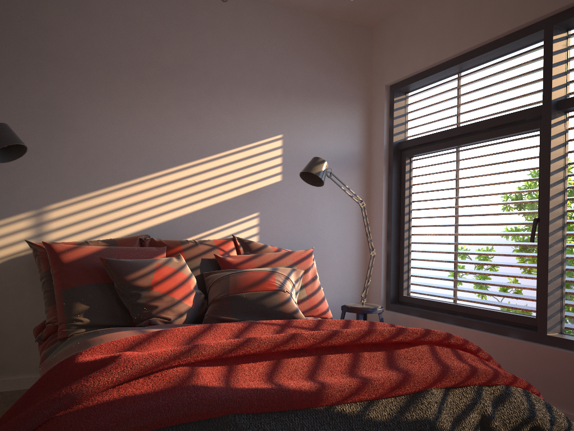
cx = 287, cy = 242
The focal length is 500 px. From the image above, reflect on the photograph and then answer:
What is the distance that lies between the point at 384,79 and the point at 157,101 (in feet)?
6.37

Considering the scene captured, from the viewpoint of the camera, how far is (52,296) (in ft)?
9.61

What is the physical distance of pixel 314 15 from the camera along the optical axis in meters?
4.18

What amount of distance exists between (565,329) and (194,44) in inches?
125

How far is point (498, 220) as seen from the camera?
3402 millimetres

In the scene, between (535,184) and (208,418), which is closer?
(208,418)

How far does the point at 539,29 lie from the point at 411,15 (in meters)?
1.23

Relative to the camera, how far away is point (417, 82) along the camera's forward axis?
4.02 meters

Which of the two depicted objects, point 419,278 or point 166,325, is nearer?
point 166,325

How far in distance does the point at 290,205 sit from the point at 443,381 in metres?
2.42

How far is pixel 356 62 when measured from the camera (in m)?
4.36

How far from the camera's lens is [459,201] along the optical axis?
147 inches

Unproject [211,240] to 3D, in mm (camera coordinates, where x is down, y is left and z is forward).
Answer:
(-17, 543, 3576)

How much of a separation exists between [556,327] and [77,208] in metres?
3.16

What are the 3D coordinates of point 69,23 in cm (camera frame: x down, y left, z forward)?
(-148, 147, 335)

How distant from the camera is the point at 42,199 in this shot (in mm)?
3294

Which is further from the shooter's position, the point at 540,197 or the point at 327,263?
the point at 327,263

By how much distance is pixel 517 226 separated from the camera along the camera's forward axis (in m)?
3.27

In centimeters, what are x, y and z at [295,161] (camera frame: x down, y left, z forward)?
(-67, -7, 411)

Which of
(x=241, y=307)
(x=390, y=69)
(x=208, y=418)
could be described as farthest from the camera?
(x=390, y=69)

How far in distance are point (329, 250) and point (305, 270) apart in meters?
0.91

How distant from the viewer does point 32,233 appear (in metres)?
3.27

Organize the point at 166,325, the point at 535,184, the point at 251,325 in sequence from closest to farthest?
1. the point at 251,325
2. the point at 166,325
3. the point at 535,184
